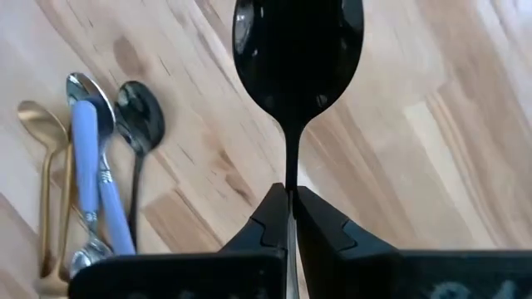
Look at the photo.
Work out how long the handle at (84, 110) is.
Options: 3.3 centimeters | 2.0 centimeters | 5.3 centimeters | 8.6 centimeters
8.6 centimeters
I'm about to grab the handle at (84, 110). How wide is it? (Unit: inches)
0.6 inches
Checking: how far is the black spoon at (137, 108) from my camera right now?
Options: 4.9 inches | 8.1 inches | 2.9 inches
8.1 inches
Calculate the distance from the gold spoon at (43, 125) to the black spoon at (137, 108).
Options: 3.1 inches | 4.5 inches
3.1 inches
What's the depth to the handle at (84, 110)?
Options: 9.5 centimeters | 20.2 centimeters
20.2 centimeters
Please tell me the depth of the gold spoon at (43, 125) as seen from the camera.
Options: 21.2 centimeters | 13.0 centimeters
21.2 centimeters
